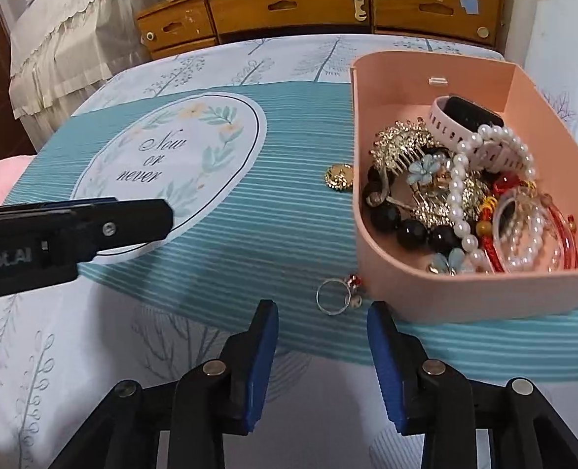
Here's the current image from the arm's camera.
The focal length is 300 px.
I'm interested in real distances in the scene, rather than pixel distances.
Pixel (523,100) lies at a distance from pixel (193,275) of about 25.3 cm.
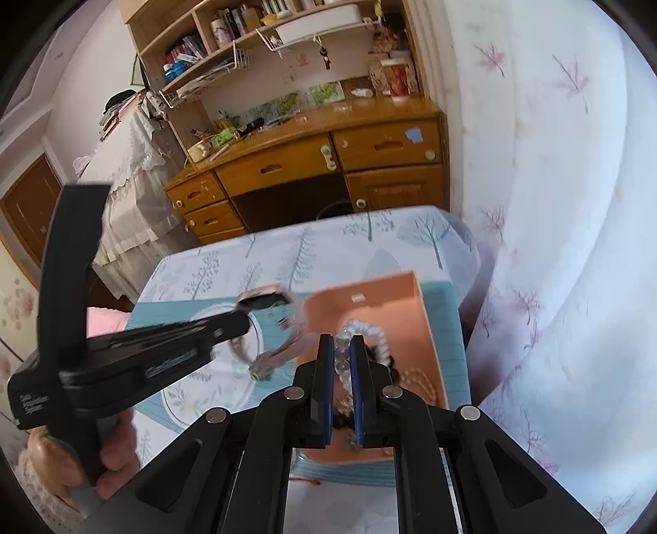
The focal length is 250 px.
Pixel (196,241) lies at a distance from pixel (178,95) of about 81.0 cm.
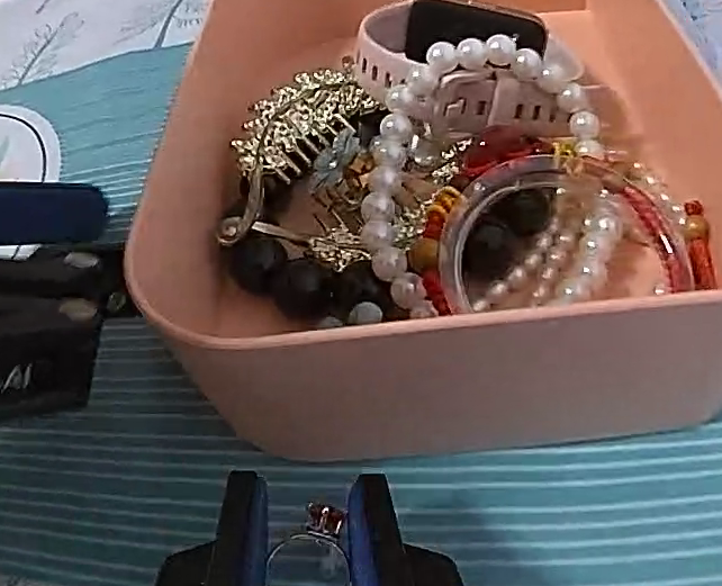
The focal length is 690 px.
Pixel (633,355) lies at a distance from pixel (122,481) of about 11.4 cm.
